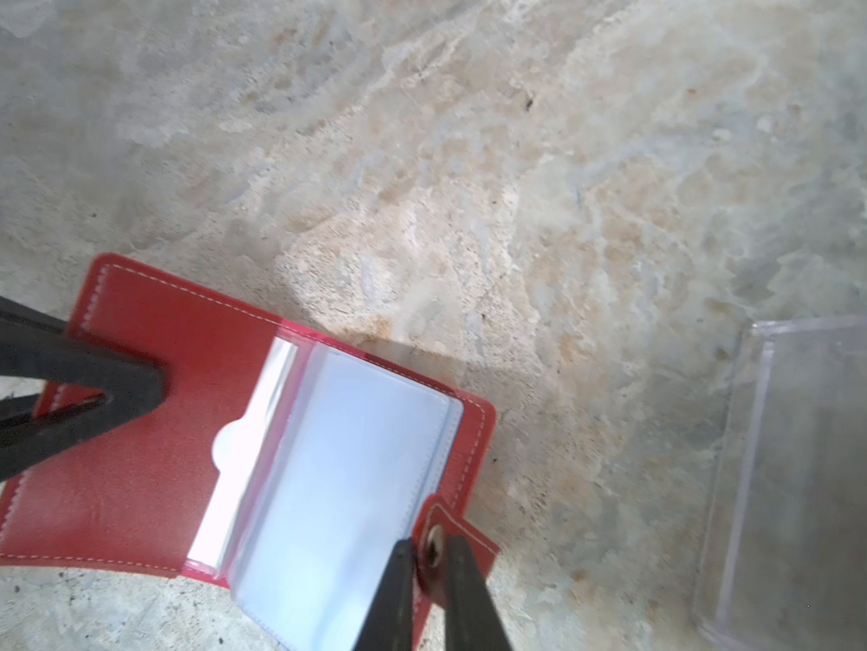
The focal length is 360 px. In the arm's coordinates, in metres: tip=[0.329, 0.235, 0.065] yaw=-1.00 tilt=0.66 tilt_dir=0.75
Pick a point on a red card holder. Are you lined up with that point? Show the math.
Red card holder: at (109, 505)
Going straight down, the gripper lands at: (428, 551)
Offset right in the image ~ -0.106 m
Offset up in the image ~ 0.009 m
Image right, in the arm's axes = (cos(yaw), sin(yaw)) = (cos(-1.00), sin(-1.00)) = (0.540, -0.841)
Image up, in the arm's axes = (-sin(yaw), cos(yaw)) = (0.841, 0.540)
Move = offset right * image right + offset up * image up = -0.106 * (0.540, -0.841) + 0.009 * (0.841, 0.540) = (-0.050, 0.094) m
Goal = tip + move = (0.329, 0.235) + (-0.050, 0.094) = (0.279, 0.329) m
Distance to move = sqrt((-0.050)**2 + 0.094**2) = 0.106 m
Lined up (within 0.02 m)? 0.106 >= 0.02, so no
